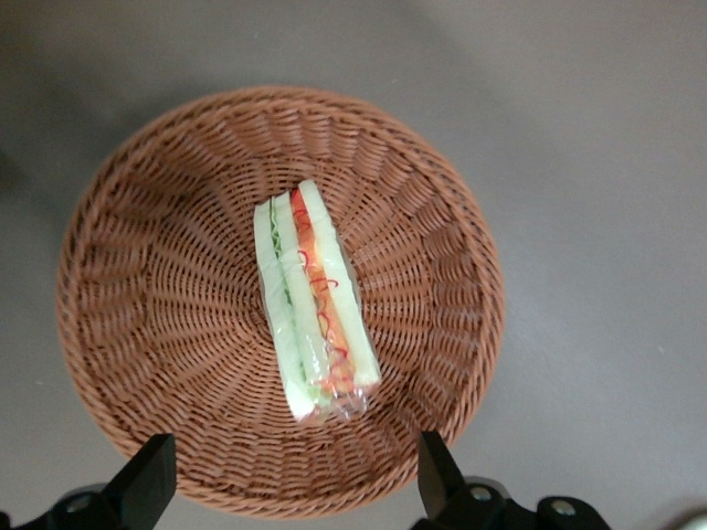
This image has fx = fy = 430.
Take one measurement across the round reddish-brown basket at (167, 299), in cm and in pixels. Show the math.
Physical span: about 28.8 cm
Edge pixels: (57, 302), (503, 302)
Apparent span = 503 - 57 = 446 px
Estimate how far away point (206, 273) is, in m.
0.313
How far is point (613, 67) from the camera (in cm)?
31.4
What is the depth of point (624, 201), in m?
0.330
